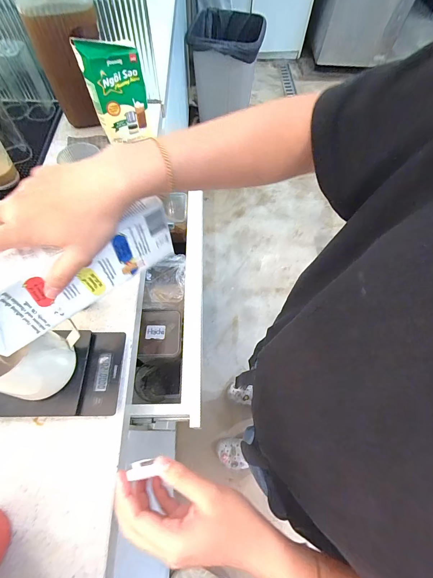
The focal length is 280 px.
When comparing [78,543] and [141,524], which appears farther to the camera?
[78,543]

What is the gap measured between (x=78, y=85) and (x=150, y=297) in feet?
1.543

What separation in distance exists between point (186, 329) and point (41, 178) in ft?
1.314

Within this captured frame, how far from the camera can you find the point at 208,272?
1.360m

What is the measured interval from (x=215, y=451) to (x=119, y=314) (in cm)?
82.4

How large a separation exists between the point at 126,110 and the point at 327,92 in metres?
0.489

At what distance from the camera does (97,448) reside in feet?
1.275

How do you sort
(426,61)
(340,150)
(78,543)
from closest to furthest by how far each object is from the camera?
1. (426,61)
2. (340,150)
3. (78,543)

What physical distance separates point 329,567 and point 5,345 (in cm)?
33.1

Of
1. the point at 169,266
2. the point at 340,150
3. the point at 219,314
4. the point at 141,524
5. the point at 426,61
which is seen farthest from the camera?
the point at 219,314

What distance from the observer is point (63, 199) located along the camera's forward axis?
0.211 meters

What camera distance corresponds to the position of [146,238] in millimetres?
282

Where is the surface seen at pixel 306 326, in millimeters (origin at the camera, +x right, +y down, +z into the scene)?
(80, 34, 249)

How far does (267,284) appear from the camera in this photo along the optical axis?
1347 mm

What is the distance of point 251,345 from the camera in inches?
48.21

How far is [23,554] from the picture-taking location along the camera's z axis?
1.089 feet

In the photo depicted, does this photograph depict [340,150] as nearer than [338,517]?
No

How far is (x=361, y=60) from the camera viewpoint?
1.819 meters

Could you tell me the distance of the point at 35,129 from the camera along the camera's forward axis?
2.190ft

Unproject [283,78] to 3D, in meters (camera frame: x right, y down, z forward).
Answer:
(0.445, -1.391, 1.867)

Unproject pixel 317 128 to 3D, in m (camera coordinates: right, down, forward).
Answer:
(0.091, -0.145, 0.254)

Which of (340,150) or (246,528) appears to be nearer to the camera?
(246,528)

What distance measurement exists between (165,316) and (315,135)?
504mm
